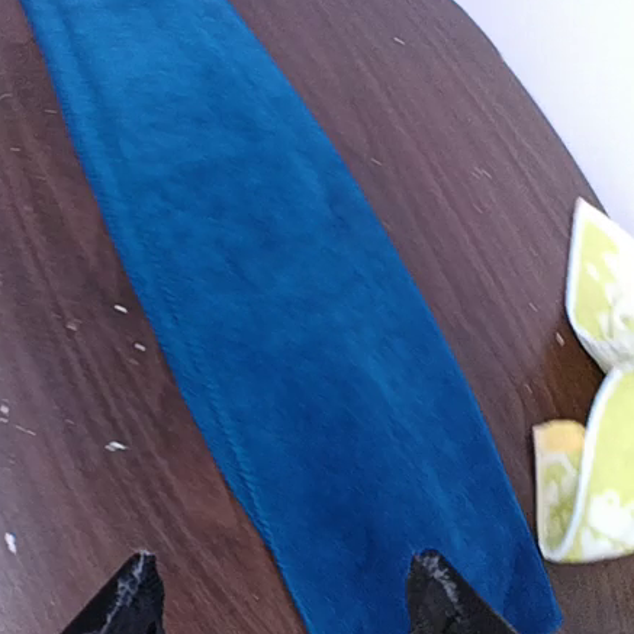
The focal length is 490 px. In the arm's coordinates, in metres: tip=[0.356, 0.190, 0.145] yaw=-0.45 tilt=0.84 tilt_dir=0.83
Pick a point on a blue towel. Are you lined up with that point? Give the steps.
Blue towel: at (331, 401)
Spot straight below the gripper: (197, 537)
Error right in the picture ≈ 0.066 m
Error up in the picture ≈ 0.068 m
Picture right, in the arm's axes = (cos(yaw), sin(yaw)) = (cos(-0.45), sin(-0.45)) = (0.900, -0.435)
Picture up, in the arm's axes = (-sin(yaw), cos(yaw)) = (0.435, 0.900)
Move = error right × picture right + error up × picture up = 0.066 × (0.900, -0.435) + 0.068 × (0.435, 0.900) = (0.089, 0.032) m
Target = tip + move = (0.356, 0.190) + (0.089, 0.032) = (0.445, 0.222) m
Distance to move = √(0.089² + 0.032²) = 0.095 m
Lined up (within 0.02 m)? 0.095 ≥ 0.02, so no
